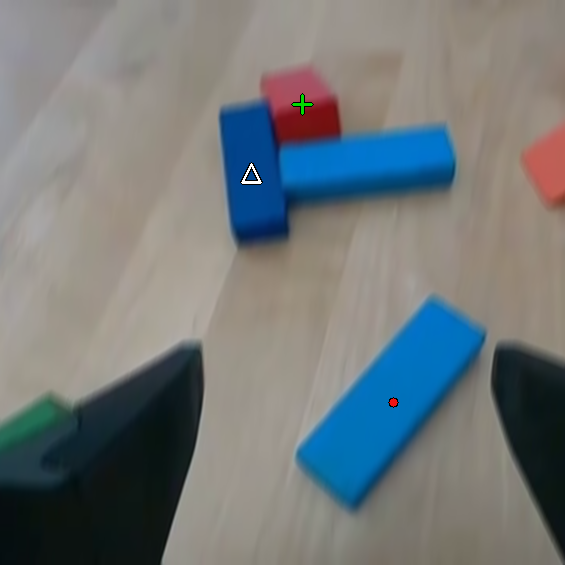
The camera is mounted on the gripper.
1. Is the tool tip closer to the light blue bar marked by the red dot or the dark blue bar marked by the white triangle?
The light blue bar
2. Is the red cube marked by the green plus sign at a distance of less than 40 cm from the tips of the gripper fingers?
Yep
